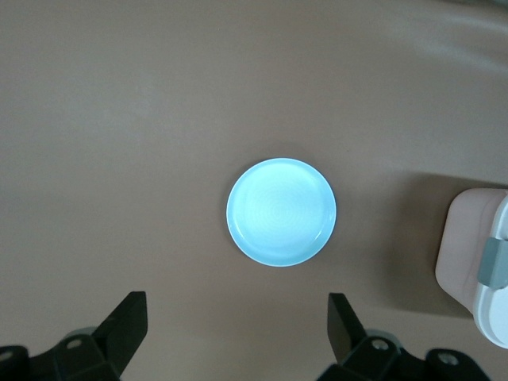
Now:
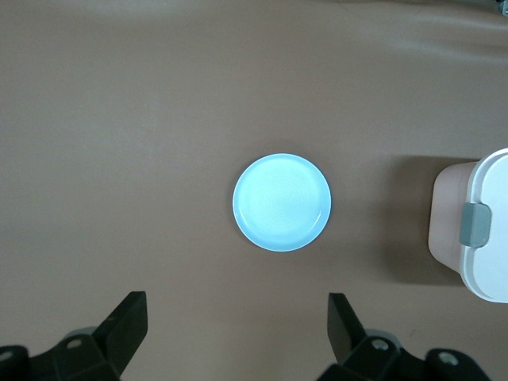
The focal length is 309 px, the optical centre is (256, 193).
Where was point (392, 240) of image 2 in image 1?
[397, 263]
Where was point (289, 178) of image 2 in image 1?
[292, 185]
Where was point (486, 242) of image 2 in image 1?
[507, 284]
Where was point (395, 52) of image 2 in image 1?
[424, 56]
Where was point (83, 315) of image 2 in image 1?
[50, 316]
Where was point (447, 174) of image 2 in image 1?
[466, 198]
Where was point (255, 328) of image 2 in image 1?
[239, 344]
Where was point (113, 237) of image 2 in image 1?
[89, 233]
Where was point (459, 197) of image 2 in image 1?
[481, 228]
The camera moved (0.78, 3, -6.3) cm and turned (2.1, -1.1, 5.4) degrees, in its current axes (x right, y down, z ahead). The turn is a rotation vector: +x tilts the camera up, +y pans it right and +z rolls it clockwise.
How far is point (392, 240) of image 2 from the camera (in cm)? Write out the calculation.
Match in image 1: (397, 263)
Lens distortion: small
With the camera's turn undone = (397, 263) rotated by (-2.1, 1.1, -5.4) degrees = (412, 262)
Shift in y = 262 - 240 = 22 px
Pixels from centre = 262 - 193 = 69 px
Depth = (focal length × move down - pixels from centre × move ahead) / shift = (309 × 3 - 69 × (-6.3)) / 22 = (927 - (-434.7)) / 22 = 1361.7 / 22 = 61.9 cm
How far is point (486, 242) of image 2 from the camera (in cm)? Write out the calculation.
Match in image 1: (507, 284)
Lens distortion: small
With the camera's turn undone = (507, 284) rotated by (-2.1, 1.1, -5.4) degrees = (528, 273)
Shift in x = 528 - 486 = 42 px
Pixels from centre = 528 - 256 = 272 px
Depth = (focal length × move right - pixels from centre × move ahead) / shift = (309 × 0.78 - 272 × (-6.3)) / 42 = (241.02 - (-1713.6)) / 42 = 1954.62 / 42 = 46.5 cm
